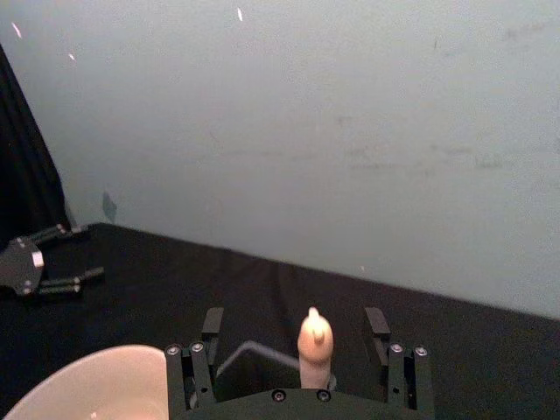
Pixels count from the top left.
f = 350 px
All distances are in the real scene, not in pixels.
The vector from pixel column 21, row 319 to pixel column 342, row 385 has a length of forty-six centimetres.
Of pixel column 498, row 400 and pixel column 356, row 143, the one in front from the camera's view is pixel column 498, row 400.
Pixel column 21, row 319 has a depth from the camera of forty-nine centimetres.
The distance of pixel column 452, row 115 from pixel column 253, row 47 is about twenty-six centimetres.
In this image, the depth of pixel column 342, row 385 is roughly thirty-three centimetres.
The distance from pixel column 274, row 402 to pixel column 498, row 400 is twenty-nine centimetres.
